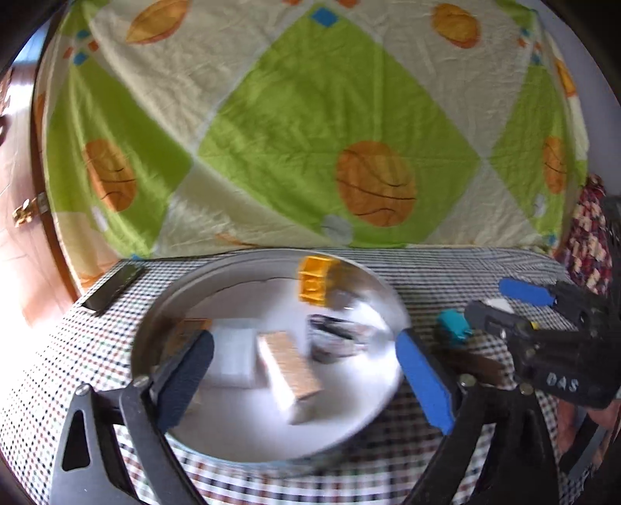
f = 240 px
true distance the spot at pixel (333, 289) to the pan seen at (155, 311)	9in
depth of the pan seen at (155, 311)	9in
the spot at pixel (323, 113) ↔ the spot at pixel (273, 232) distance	9in
